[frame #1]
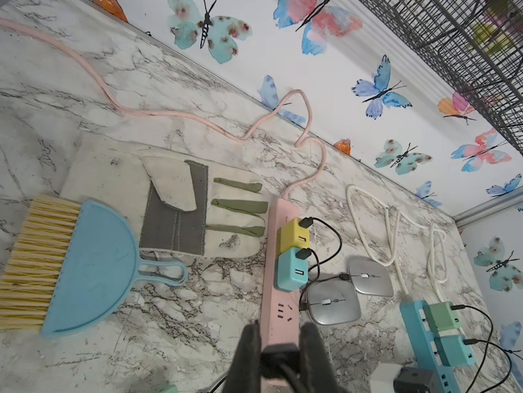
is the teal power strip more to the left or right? right
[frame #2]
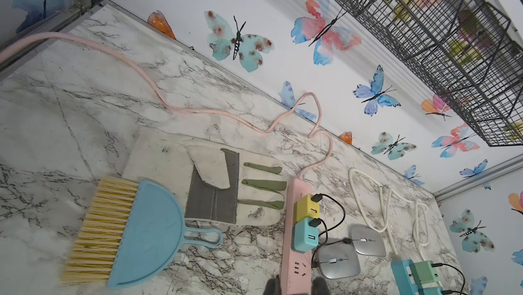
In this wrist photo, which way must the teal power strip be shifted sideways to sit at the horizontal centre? left
